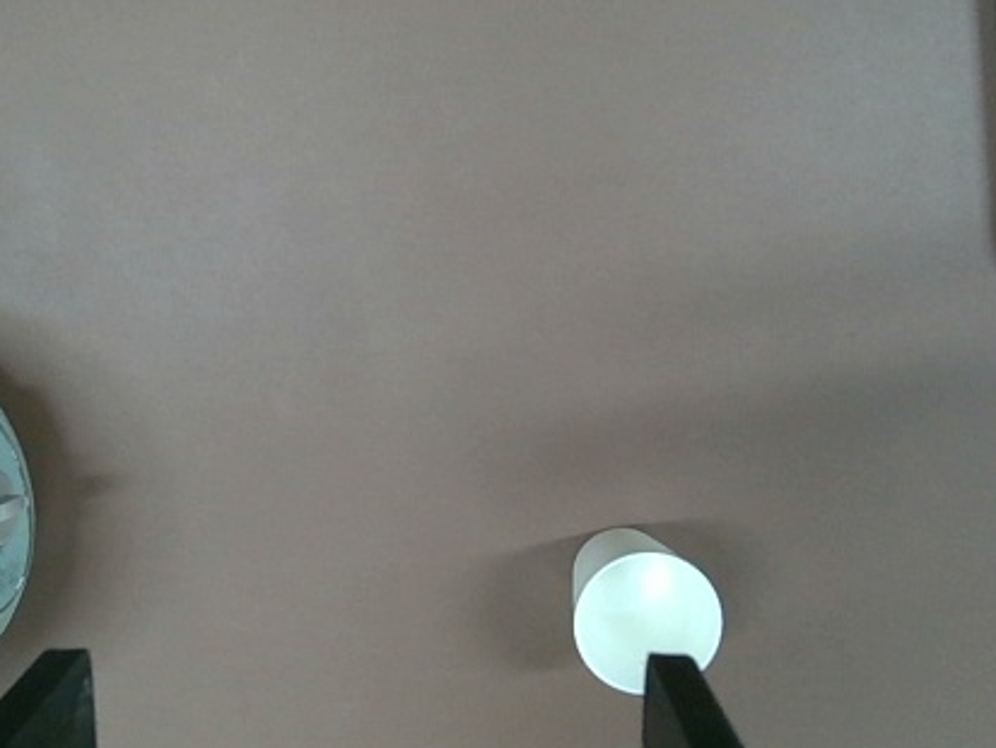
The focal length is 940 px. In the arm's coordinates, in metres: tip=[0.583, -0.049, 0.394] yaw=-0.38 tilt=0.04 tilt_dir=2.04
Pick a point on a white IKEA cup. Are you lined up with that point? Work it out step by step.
White IKEA cup: pixel (647, 604)
Spot straight below the gripper: (433, 414)
Gap right in the picture ≈ 0.112 m
Gap up in the picture ≈ -0.091 m
Picture right, in the arm's axes = (cos(yaw), sin(yaw)) = (cos(-0.38), sin(-0.38)) = (0.929, -0.371)
Picture up, in the arm's axes = (-sin(yaw), cos(yaw)) = (0.371, 0.929)
Move = gap right × picture right + gap up × picture up = 0.112 × (0.929, -0.371) + (-0.091) × (0.371, 0.929) = (0.070, -0.126) m
Goal = tip + move = (0.583, -0.049) + (0.070, -0.126) = (0.653, -0.175) m
Length of the move = √(0.070² + (-0.126)²) = 0.144 m
Lined up (within 0.02 m)? 0.144 ≥ 0.02, so no
